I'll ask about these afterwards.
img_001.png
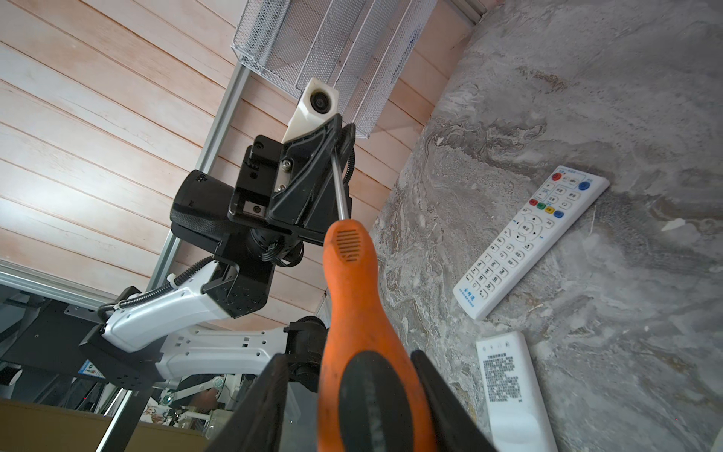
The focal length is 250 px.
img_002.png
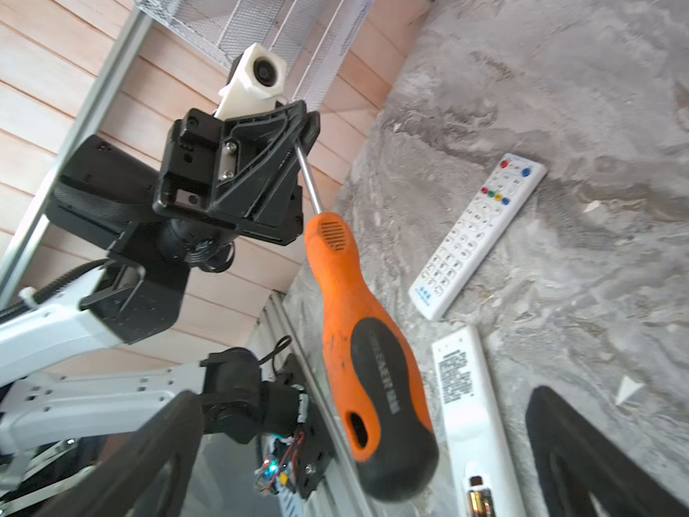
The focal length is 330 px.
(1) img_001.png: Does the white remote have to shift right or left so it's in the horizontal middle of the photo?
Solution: left
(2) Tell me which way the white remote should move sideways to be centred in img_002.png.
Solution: left
